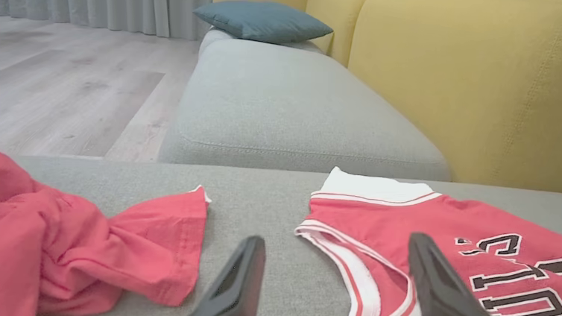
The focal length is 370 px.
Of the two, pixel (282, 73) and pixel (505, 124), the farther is pixel (282, 73).
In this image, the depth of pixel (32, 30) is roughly 3.100 m.
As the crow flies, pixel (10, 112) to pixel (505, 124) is 1.694 m.
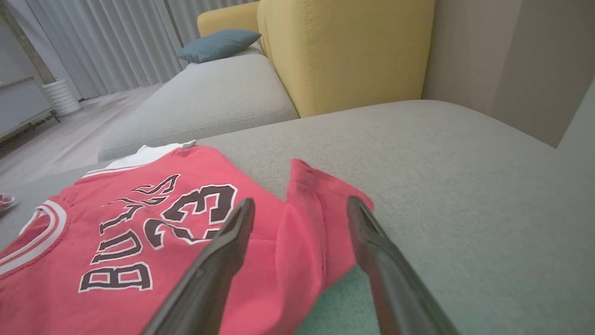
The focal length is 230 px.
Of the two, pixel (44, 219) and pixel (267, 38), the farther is pixel (267, 38).
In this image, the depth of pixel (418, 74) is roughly 0.548 m.
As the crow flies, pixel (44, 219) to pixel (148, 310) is 0.238 m.
